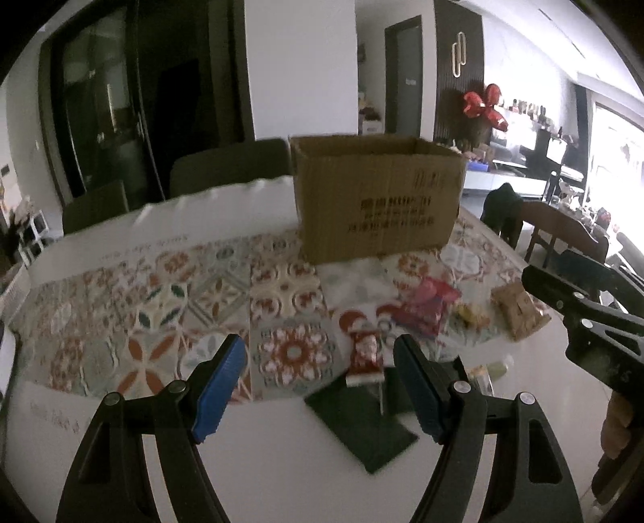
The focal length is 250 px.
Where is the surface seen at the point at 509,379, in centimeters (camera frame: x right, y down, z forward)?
(20.4, 11.3, 19.0)

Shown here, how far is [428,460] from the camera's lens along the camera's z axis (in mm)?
147

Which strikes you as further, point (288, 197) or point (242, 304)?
point (288, 197)

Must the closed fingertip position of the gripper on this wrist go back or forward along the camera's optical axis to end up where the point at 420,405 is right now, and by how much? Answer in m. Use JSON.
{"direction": "back", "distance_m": 0.053}

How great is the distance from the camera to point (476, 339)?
0.236m

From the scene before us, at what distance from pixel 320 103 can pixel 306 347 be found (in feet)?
4.422

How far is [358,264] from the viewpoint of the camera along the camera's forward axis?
34.5 cm

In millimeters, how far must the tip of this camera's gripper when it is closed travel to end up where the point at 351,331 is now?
136

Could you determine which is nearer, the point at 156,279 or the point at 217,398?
the point at 217,398

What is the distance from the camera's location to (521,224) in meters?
0.458

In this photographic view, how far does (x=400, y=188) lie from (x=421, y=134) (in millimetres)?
2646

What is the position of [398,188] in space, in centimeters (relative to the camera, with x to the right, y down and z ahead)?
(9.8, -10.7, 28.4)

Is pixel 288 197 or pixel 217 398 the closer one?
pixel 217 398

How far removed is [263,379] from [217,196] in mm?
518

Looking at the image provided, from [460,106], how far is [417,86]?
607 millimetres

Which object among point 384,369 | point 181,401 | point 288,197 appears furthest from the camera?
point 288,197

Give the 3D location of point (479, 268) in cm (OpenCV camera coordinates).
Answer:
(24.9, -0.8, 32.8)

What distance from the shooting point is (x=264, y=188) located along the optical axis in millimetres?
594

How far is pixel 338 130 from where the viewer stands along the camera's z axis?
1.263m

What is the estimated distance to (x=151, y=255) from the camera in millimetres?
396

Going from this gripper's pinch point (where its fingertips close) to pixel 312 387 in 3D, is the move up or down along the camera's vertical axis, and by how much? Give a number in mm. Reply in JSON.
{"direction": "down", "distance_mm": 70}

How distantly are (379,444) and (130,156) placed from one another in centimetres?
182.6

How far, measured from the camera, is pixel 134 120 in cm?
97.5

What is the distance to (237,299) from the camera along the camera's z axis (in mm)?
302

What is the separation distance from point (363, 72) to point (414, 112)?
1508mm

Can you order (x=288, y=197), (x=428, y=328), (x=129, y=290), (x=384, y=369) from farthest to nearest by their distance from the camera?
1. (x=288, y=197)
2. (x=129, y=290)
3. (x=428, y=328)
4. (x=384, y=369)

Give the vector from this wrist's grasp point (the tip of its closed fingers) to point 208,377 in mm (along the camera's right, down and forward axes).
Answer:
(-40, 3, -52)
